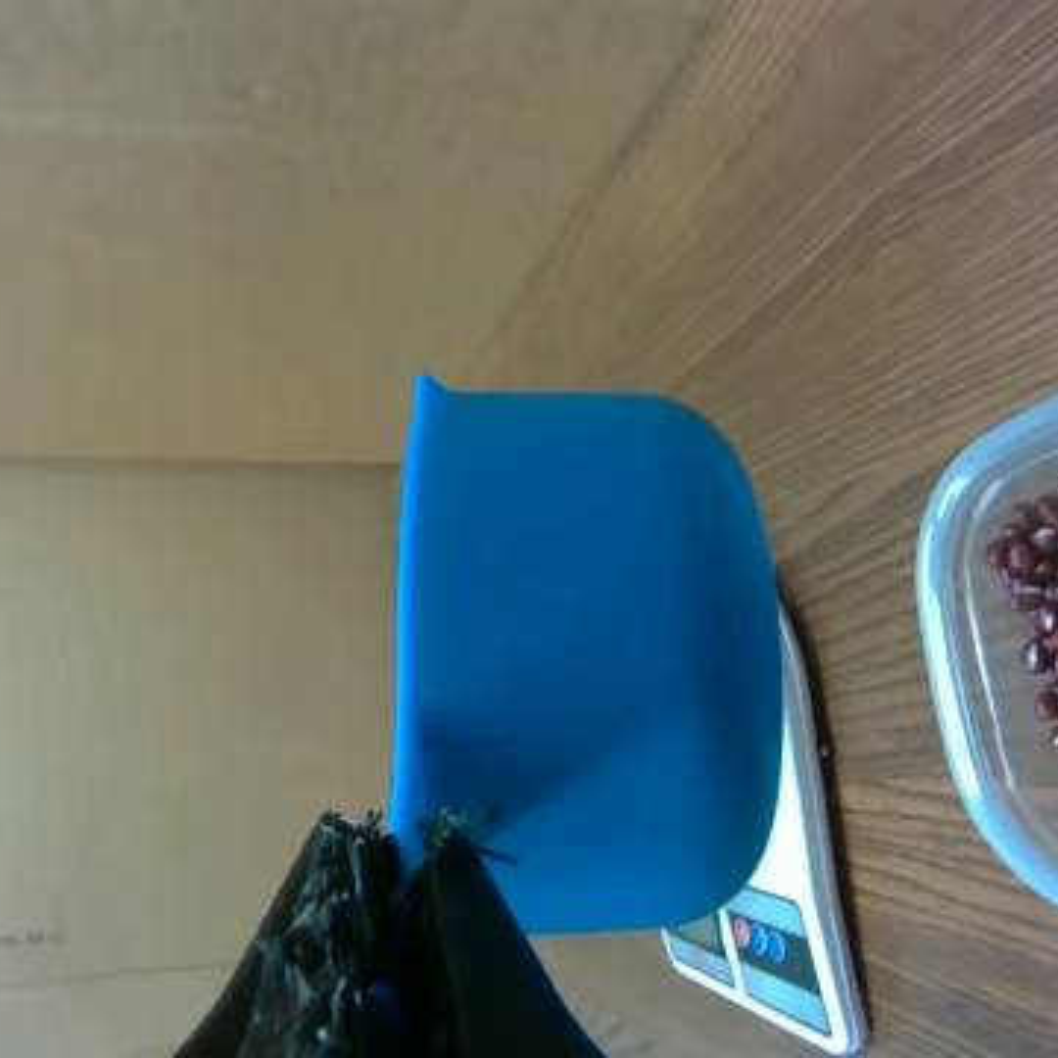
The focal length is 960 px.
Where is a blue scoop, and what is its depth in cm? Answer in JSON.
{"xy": [589, 648], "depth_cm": 10.3}
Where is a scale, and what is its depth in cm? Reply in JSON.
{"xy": [780, 924], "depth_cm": 41.0}
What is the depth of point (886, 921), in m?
0.374
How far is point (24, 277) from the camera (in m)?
0.693
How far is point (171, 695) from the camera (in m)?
1.148
